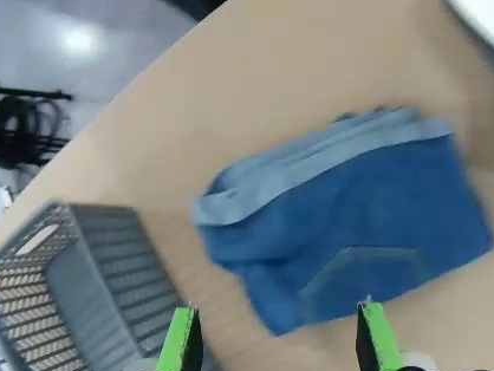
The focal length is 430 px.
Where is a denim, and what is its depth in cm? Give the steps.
Position in the image: (348, 219)
Edges: (227, 269), (464, 165)
Size in pixels = √((464 - 227)² + (269 - 165)²) = 259 px
True size ≈ 25.3 cm
Distance = focal length · true size / size in pixels = 430 · 25.3 / 259 = 42.0 cm
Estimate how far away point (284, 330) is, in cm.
41.7
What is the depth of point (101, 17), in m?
1.631
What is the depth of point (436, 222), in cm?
37.3
